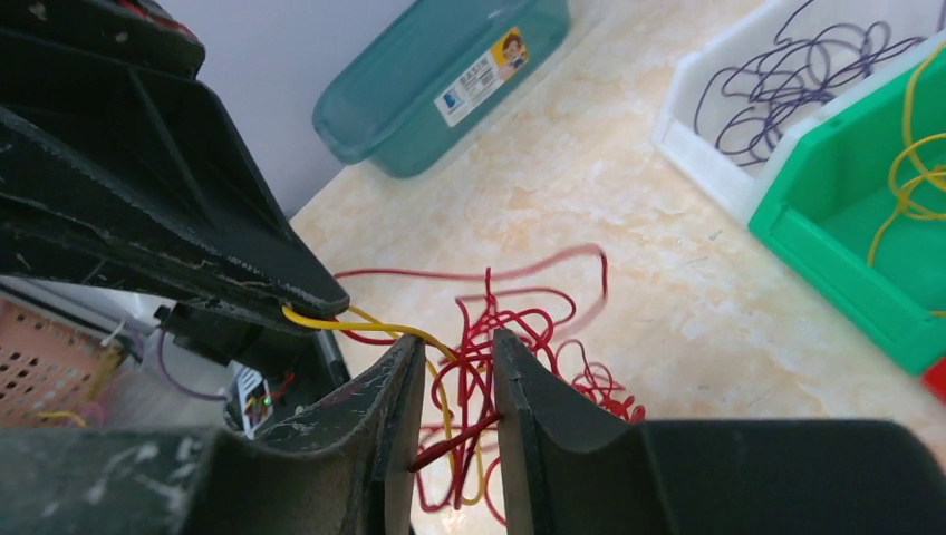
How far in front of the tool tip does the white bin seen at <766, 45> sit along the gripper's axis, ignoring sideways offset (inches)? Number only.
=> 10.4
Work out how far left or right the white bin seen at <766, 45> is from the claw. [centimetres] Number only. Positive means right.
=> 21.5
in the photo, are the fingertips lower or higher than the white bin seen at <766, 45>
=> lower
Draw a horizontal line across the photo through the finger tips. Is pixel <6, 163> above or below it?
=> above
